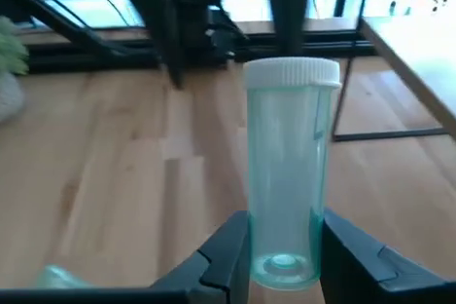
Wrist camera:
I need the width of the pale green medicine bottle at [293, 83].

0.9 inches

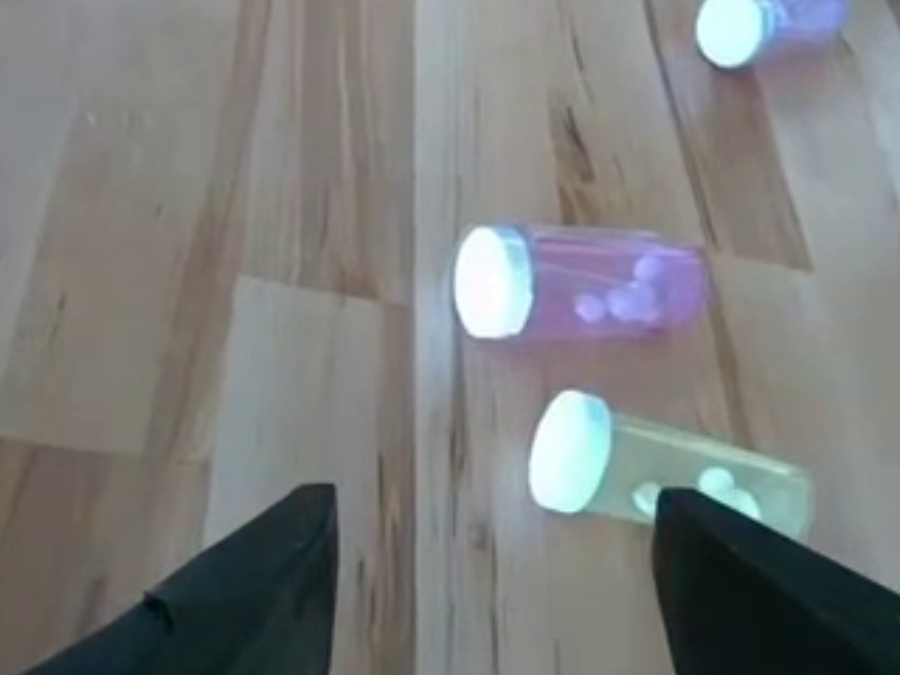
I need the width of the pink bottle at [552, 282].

1.0 inches

